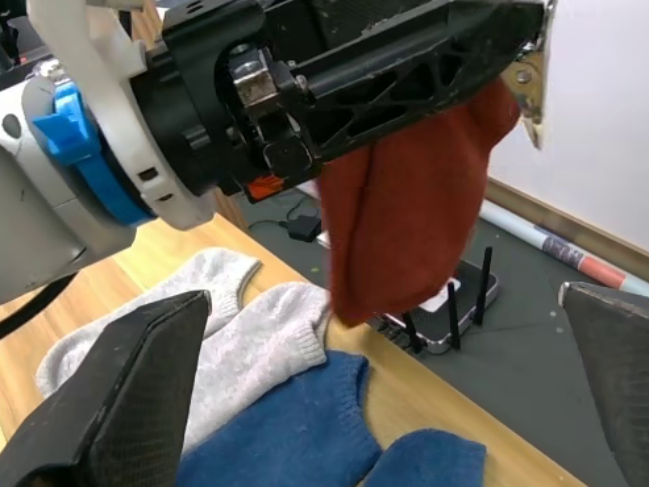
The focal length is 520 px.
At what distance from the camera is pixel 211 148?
0.468 ft

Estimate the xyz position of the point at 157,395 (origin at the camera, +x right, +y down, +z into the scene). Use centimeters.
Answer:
(-2.5, 2.3, 7.7)

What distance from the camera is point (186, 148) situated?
0.469 ft

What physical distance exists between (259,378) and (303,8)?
243 mm

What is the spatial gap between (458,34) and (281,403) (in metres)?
0.261

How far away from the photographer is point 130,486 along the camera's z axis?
6.7cm

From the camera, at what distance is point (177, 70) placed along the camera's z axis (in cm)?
13.7

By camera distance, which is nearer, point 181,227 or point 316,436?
point 181,227

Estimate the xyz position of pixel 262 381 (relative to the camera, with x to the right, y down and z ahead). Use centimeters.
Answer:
(-4.0, 8.9, 33.1)

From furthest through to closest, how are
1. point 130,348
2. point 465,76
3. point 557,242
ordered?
1. point 557,242
2. point 465,76
3. point 130,348

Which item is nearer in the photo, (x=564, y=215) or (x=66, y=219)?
(x=66, y=219)

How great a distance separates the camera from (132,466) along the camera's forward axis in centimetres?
6.8

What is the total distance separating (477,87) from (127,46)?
93 mm

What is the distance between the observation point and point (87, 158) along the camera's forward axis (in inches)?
5.63

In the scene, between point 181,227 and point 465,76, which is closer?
point 465,76

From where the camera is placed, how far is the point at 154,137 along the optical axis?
0.462ft

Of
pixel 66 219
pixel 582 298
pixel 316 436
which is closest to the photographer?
pixel 582 298

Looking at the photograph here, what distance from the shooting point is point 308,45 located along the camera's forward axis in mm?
156

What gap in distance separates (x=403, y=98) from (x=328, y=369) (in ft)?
0.779

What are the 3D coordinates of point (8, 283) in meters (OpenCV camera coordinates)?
(-0.094, 0.012, 0.154)

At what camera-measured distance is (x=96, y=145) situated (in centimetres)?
14.1
